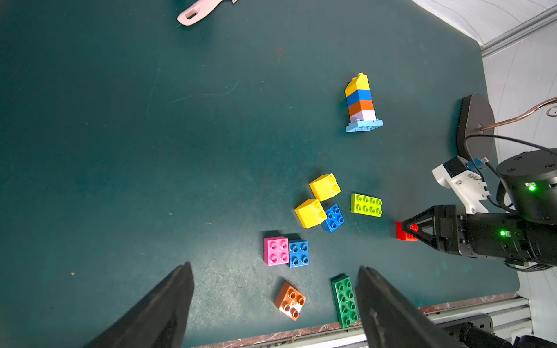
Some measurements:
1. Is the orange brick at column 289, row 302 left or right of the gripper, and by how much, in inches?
It comes to 0.7 in right.
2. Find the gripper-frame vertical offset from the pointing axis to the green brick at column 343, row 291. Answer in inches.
Go 8.4 in down.
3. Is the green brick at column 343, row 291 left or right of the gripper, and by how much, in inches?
It comes to 4.2 in right.
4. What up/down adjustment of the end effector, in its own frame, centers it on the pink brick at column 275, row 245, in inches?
The up/down move of the end effector in its own frame that lines it up with the pink brick at column 275, row 245 is 4.8 in down.
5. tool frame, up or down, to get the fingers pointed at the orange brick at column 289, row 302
Move down.
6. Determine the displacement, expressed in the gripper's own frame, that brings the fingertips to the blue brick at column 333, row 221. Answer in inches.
You'd move 3.6 in right, 4.7 in down and 7.0 in forward.
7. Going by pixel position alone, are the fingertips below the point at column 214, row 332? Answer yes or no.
No.
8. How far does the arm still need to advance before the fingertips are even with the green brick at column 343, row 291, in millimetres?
131 mm in the pointing direction.
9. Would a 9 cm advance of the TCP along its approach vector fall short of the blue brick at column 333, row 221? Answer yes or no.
yes
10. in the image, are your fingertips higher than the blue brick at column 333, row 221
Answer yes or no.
No.
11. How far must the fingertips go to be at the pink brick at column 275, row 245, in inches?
The gap is 7.1 in.
